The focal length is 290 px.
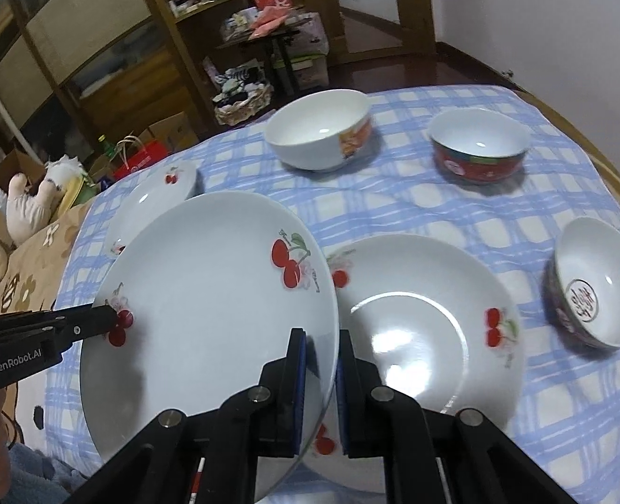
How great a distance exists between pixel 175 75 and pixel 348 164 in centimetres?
126.9

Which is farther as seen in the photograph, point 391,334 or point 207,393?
point 391,334

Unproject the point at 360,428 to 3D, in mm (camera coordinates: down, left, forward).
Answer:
(46, -13, 65)

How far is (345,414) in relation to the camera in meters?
0.073

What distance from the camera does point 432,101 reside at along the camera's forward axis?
37.2cm

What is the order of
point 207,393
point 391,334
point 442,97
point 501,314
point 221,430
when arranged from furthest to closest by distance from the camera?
1. point 442,97
2. point 391,334
3. point 501,314
4. point 207,393
5. point 221,430

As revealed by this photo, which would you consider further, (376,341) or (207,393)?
(376,341)

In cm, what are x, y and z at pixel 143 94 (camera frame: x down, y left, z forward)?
(-81.9, 86.4, 115.3)

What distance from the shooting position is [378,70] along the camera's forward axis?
5.103 ft

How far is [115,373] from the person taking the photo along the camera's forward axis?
0.499ft

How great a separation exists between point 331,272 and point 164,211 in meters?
0.307

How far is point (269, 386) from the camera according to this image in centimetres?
8.3

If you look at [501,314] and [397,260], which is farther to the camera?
[397,260]

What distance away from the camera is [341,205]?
11.19 inches

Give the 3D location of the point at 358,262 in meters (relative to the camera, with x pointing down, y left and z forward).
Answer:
(0.008, -0.038, 0.227)

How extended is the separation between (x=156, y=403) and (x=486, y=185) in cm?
34.8

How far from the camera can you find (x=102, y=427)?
0.403 feet

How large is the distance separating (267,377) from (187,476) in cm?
4.3

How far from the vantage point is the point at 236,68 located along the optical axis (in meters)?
1.199

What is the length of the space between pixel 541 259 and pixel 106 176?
4.390 ft

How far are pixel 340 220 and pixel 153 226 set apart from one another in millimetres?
169

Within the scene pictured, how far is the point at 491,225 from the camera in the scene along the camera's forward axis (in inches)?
9.01

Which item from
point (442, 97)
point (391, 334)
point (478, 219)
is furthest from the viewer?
point (442, 97)
